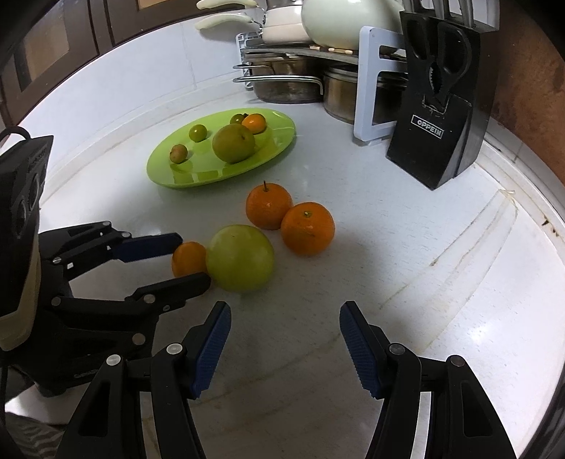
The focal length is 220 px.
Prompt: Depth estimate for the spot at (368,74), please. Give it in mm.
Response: approx. 192 mm

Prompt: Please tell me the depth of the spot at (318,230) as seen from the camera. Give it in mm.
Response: approx. 156 mm

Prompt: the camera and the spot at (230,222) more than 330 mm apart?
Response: nope

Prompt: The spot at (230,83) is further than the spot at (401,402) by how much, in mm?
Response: approx. 434 mm

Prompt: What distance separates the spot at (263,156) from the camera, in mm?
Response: approx. 247 mm

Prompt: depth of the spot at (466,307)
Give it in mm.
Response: approx. 130 mm

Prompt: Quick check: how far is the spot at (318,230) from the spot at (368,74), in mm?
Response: approx. 193 mm

